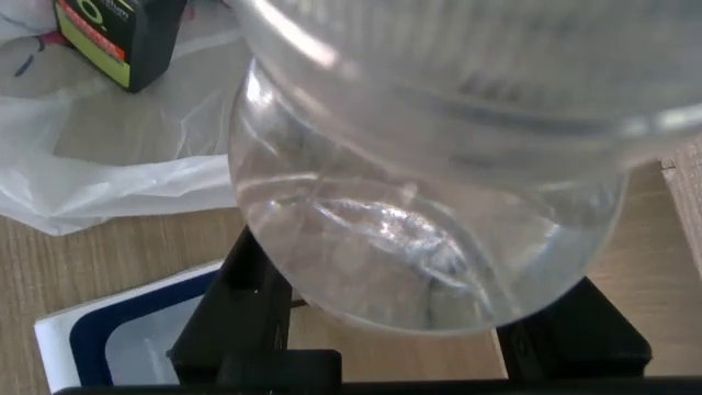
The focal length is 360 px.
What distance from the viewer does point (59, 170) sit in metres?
0.175

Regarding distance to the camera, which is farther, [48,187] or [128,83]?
[128,83]

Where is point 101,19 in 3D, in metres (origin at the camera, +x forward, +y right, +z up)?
(0.213, -0.150, 0.106)

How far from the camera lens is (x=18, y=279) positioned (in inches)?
8.08

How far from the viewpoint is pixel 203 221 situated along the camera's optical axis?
26.8cm

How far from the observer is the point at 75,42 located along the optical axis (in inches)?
9.45

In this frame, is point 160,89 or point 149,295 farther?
point 160,89

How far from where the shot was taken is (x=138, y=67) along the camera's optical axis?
242mm

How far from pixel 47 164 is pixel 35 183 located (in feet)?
0.036

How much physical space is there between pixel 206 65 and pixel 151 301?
197mm

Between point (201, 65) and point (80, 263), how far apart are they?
17.4 centimetres

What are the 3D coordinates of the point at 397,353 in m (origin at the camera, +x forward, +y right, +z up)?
(0.347, 0.046, -0.156)

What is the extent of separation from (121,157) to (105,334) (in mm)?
120

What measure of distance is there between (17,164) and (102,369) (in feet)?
0.349

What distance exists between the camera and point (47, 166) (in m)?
0.172

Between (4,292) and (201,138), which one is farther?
(201,138)

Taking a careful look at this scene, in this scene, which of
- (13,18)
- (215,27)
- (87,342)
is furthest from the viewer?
(215,27)

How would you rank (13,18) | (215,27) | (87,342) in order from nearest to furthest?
1. (87,342)
2. (13,18)
3. (215,27)

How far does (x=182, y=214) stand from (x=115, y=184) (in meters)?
0.070

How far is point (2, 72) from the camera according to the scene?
22.3 cm

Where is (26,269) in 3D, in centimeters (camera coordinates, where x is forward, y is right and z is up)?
(20.8, -19.2, -4.4)

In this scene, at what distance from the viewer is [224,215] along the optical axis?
0.916ft

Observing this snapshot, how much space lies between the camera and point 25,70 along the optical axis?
0.229 metres
